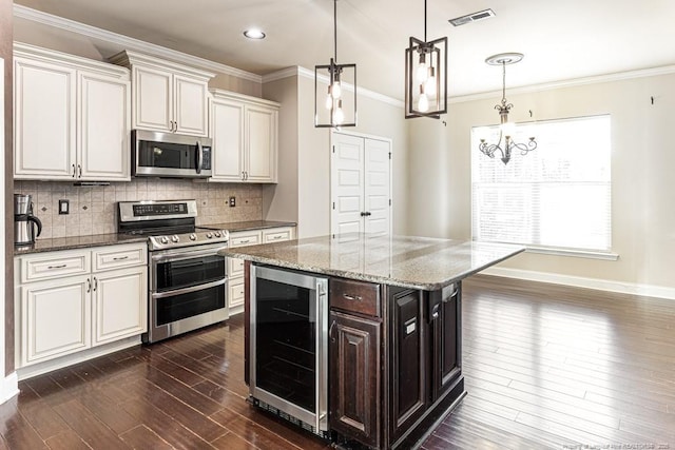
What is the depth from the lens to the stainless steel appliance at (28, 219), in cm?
301.4
